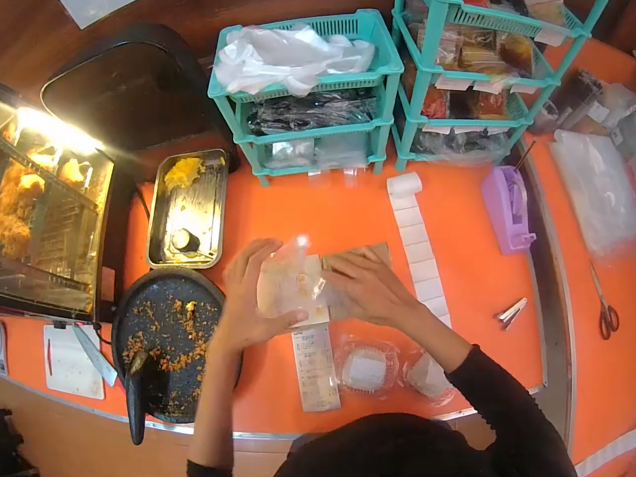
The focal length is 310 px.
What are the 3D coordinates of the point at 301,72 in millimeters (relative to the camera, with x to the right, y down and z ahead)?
(-25, -247, 403)

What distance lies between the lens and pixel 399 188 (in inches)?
26.62

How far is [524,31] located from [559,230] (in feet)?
1.473

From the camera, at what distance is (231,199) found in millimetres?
764

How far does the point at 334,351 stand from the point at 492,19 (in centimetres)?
65.7

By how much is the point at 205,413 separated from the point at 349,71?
0.538 m

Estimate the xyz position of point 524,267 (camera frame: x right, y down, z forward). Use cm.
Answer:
(50.6, 6.9, 62.0)

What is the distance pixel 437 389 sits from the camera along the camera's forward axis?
1.633ft

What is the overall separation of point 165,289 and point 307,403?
1.324ft

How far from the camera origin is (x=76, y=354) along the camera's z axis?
613 millimetres

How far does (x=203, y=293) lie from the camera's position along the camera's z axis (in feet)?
2.037

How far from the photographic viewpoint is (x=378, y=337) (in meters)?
0.566

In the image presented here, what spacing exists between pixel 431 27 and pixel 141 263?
0.793 metres

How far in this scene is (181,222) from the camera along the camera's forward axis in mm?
729

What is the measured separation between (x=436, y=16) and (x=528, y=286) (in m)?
0.611

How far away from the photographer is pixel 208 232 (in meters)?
0.712

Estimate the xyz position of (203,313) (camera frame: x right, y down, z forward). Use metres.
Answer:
(-0.247, 0.161, 0.611)

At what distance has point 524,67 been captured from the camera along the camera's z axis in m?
0.416

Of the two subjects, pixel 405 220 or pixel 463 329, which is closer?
pixel 463 329
